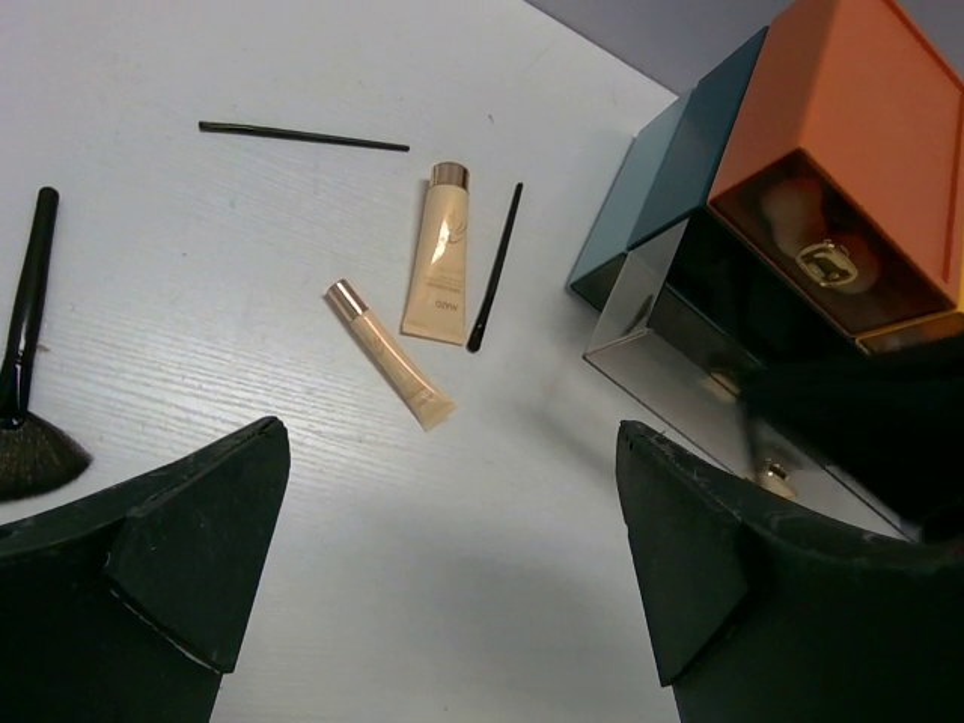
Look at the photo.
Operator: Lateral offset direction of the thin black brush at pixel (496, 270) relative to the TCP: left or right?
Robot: To grasp the thin black brush at pixel (496, 270), the jaws have to slide right.
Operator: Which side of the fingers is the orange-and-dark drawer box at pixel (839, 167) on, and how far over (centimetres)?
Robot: The left-right offset of the orange-and-dark drawer box at pixel (839, 167) with respect to the end effector is 22.7 cm right.
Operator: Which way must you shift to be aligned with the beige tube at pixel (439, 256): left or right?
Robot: The side of the gripper that the beige tube at pixel (439, 256) is on is the left.
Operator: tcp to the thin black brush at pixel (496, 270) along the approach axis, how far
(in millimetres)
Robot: For the fingertips to be even with the thin black brush at pixel (496, 270), the arm must advance 305 mm.
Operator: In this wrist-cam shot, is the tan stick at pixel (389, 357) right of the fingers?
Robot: no
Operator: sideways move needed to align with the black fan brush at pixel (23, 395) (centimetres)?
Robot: The side-to-side move that centers the gripper on the black fan brush at pixel (23, 395) is 24.9 cm left.
